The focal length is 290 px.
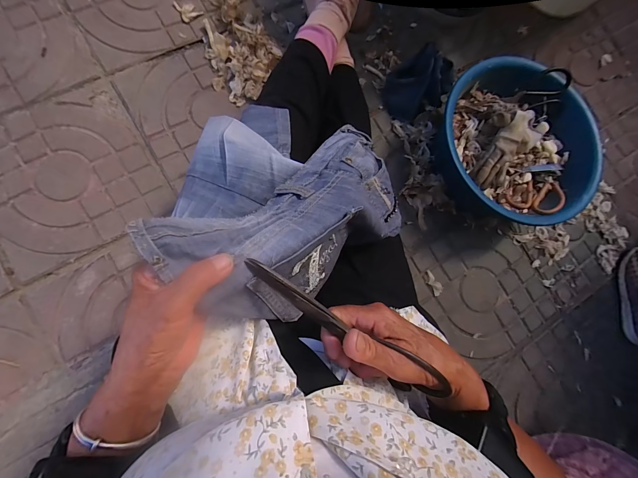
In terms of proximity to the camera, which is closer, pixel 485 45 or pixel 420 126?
pixel 420 126

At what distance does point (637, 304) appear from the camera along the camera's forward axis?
0.59 meters

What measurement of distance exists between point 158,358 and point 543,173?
28.68 inches

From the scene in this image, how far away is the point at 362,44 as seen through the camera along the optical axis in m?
0.68

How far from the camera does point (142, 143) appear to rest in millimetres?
575

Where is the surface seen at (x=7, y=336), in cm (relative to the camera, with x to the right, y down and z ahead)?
(-53.6, 16.7, 49.9)

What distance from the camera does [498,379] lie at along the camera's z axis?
1.955ft

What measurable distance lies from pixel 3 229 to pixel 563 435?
1.08 meters

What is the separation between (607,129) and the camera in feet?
2.43

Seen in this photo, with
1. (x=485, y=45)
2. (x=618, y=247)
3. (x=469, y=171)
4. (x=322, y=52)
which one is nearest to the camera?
(x=322, y=52)

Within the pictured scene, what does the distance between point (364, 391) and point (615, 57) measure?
1.08m

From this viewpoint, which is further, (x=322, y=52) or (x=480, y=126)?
(x=480, y=126)

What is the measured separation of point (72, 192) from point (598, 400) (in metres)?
1.11

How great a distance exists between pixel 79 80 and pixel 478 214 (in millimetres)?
864

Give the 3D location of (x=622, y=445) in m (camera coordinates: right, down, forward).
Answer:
(0.597, 0.407, 0.571)

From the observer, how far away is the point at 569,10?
74.5cm

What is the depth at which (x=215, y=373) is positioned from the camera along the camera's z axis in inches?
10.28

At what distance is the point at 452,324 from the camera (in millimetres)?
606

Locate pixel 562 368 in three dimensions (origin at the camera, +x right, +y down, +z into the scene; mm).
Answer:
(496, 265, 591)

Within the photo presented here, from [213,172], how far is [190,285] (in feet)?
0.66

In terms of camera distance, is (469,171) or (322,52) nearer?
(322,52)

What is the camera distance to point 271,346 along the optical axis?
274mm

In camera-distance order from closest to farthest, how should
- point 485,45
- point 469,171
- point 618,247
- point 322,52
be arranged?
point 322,52 → point 469,171 → point 618,247 → point 485,45
